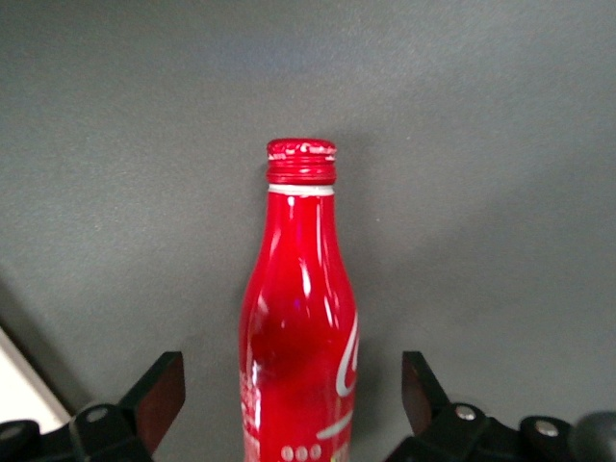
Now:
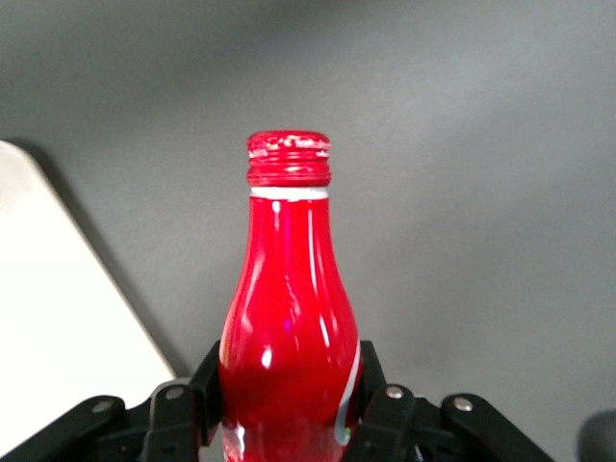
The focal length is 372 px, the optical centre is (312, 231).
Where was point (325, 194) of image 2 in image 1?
moved
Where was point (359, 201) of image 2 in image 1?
[406, 187]
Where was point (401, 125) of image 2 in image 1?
[484, 56]
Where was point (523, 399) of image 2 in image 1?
out of view
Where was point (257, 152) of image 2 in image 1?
moved
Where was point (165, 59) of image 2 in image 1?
out of view
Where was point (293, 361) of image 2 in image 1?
moved
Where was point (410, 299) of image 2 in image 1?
[480, 345]
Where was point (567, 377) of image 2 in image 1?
out of view
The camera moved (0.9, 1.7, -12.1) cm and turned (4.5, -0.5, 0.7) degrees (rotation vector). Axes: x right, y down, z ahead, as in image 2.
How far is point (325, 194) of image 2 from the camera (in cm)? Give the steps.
In image 1: it moved, so can't triangulate
Depth ≈ 12.1 cm
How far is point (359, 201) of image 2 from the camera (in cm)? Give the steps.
In image 1: (406, 187)
Lens distortion: small
Without the rotation = (406, 187) rotated by (-4.5, 0.5, -0.7) degrees = (408, 215)
Shift in x = 408 - 359 = 49 px
Pixels from centre = 408 - 312 = 96 px
Depth = (focal length * move right - pixels from centre * move ahead) / shift = (372 * 0.9 - 96 * (-12.1)) / 49 = (334.8 - (-1161.6)) / 49 = 1496.4 / 49 = 30.5 cm
